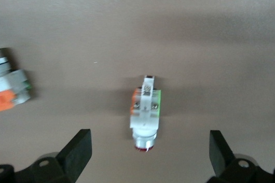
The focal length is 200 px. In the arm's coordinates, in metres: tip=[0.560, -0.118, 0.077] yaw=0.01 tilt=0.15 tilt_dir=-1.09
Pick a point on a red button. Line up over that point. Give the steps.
Red button: at (145, 112)
Spot straight below the gripper: (149, 114)
Error right in the image ≈ -0.004 m
Error up in the image ≈ 0.002 m
Image right, in the arm's axes = (cos(yaw), sin(yaw)) = (cos(0.01), sin(0.01)) = (1.000, 0.010)
Image up, in the arm's axes = (-sin(yaw), cos(yaw)) = (-0.010, 1.000)
Move = error right × image right + error up × image up = -0.004 × (1.000, 0.010) + 0.002 × (-0.010, 1.000) = (-0.004, 0.002) m
Target = tip + move = (0.560, -0.118) + (-0.004, 0.002) = (0.556, -0.116) m
Length of the move = √((-0.004)² + 0.002²) = 0.004 m
Lined up to begin with (within 0.02 m)? 0.004 < 0.02, so yes
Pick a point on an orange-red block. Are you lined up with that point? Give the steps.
Orange-red block: at (8, 89)
Spot straight below the gripper: (149, 114)
Error right in the image ≈ -0.143 m
Error up in the image ≈ 0.031 m
Image right, in the arm's axes = (cos(yaw), sin(yaw)) = (cos(0.01), sin(0.01)) = (1.000, 0.010)
Image up, in the arm's axes = (-sin(yaw), cos(yaw)) = (-0.010, 1.000)
Move = error right × image right + error up × image up = -0.143 × (1.000, 0.010) + 0.031 × (-0.010, 1.000) = (-0.143, 0.030) m
Target = tip + move = (0.560, -0.118) + (-0.143, 0.030) = (0.417, -0.088) m
Length of the move = √((-0.143)² + 0.030²) = 0.146 m
Lined up (within 0.02 m)? 0.146 ≥ 0.02, so no
